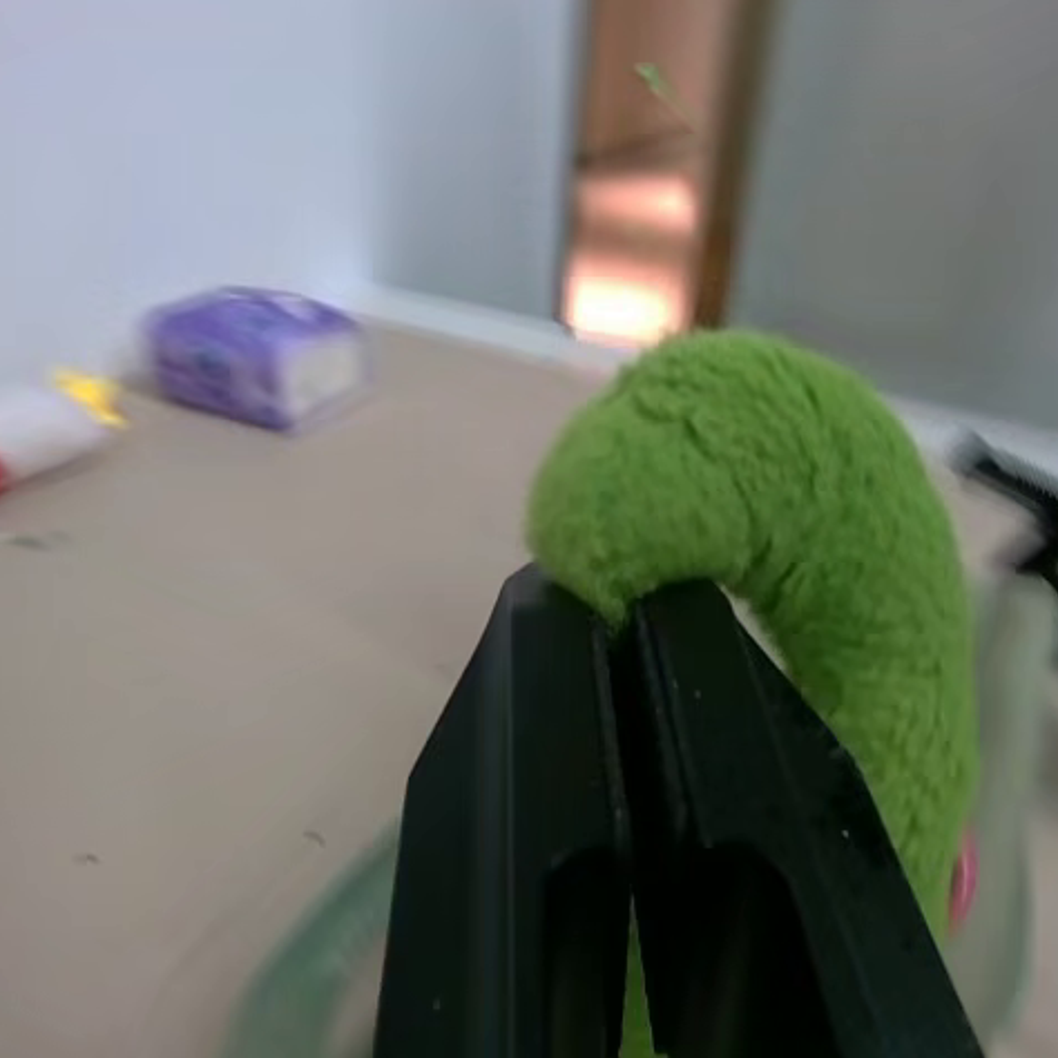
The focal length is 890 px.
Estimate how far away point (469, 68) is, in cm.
91.4
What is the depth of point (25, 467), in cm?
49.9
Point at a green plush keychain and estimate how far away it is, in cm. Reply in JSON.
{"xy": [735, 460], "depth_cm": 8.3}
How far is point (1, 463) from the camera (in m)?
0.485
